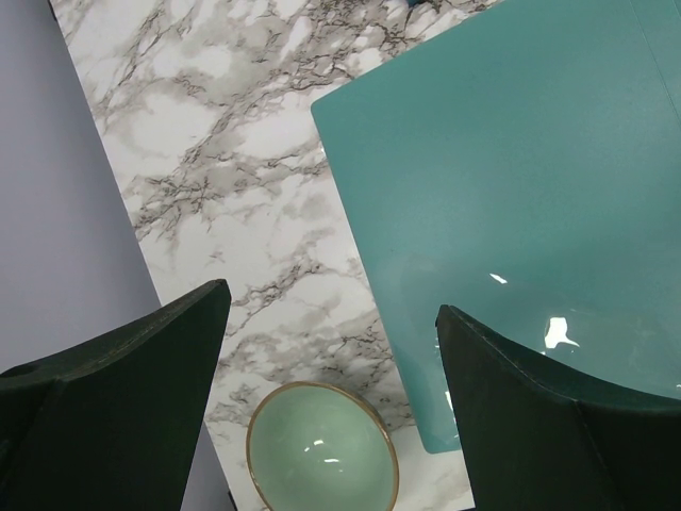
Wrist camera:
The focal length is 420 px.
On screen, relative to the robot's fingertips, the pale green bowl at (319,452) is lower.
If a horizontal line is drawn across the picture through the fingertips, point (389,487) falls below it.
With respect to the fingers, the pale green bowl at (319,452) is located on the left.
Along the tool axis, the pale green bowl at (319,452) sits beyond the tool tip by 1.7 centimetres.
